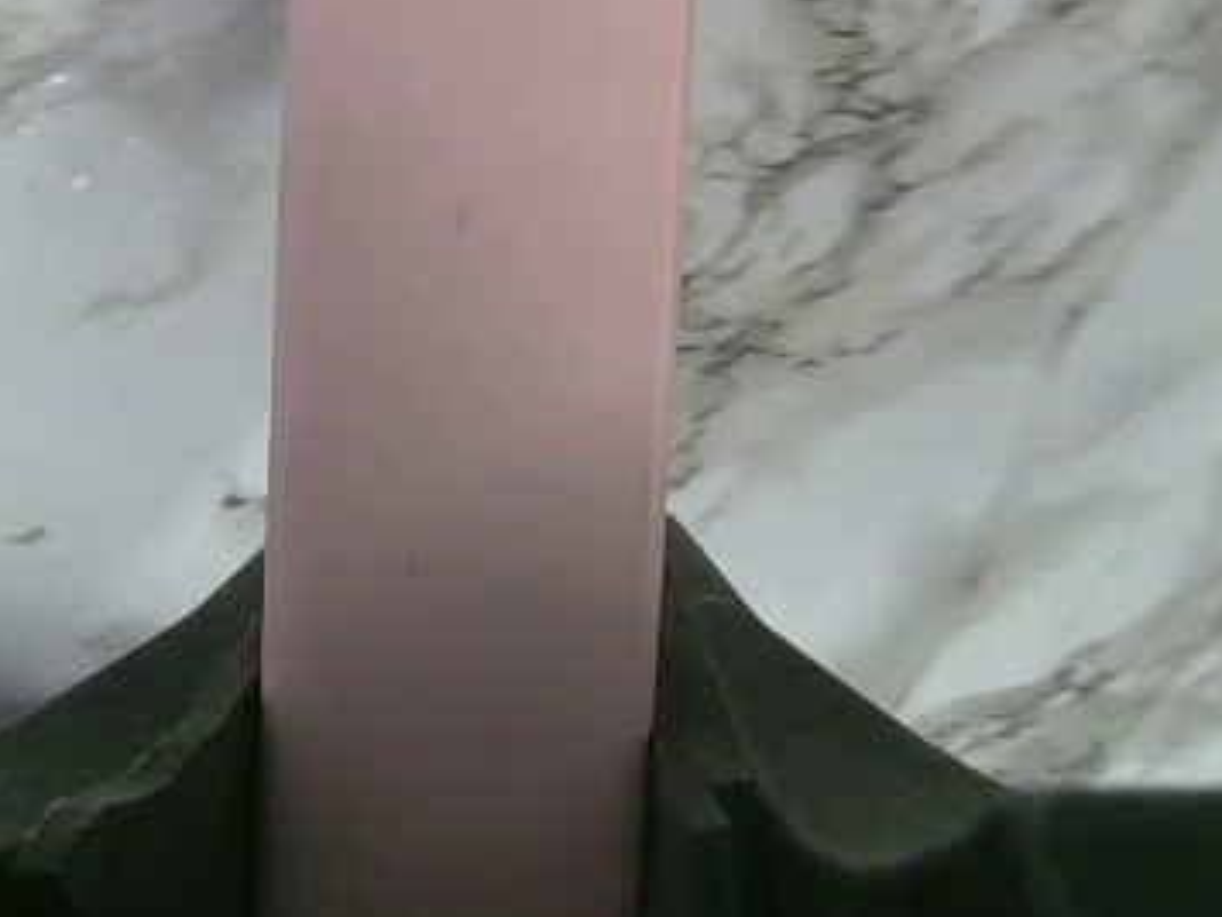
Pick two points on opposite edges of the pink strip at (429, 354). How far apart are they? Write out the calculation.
True span ≈ 2.6 cm
Endpoints: (280, 349), (671, 363)
Span in the image = √((671 - 280)² + (363 - 349)²) = 391 px
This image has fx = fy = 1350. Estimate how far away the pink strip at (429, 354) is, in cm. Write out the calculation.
Distance = focal length · true span / span in the image = 1350 · 2.6 / 391 = 9.0 cm
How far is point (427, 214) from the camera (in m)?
0.09
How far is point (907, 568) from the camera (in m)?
0.25
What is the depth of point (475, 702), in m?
0.09
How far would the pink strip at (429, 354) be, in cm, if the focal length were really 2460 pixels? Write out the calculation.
Distance = focal length · true span / span in the image = 2460 · 2.6 / 391 = 16.4 cm
